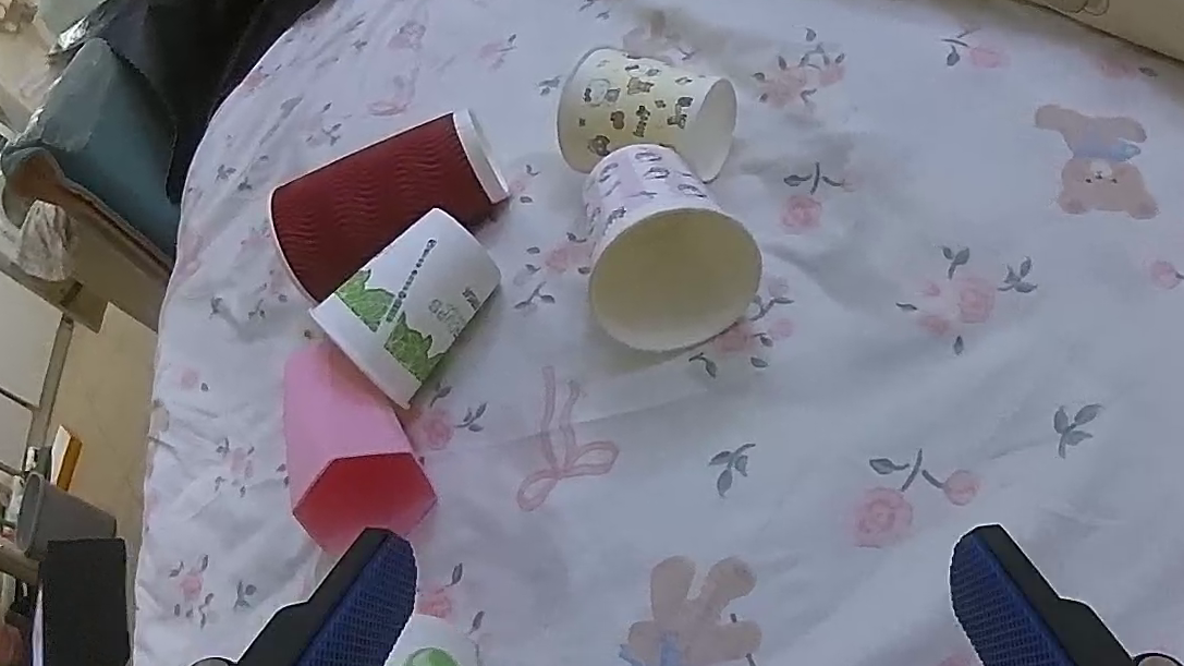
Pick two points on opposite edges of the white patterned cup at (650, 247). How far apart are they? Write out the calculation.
Physical size ≈ 6.3 cm
Endpoints: (591, 250), (755, 243)
Size in the image = √((755 − 591)² + (250 − 243)²) = 164 px
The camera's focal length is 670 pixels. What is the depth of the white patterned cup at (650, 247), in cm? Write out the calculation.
Distance = focal length × physical size / size in the image = 670 × 6.3 / 164 = 25.7 cm
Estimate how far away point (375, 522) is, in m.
0.28
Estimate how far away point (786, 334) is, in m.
0.27
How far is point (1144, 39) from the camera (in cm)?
24.2
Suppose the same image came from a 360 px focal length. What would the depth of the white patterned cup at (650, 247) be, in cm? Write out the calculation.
Distance = focal length × physical size / size in the image = 360 × 6.3 / 164 = 13.8 cm
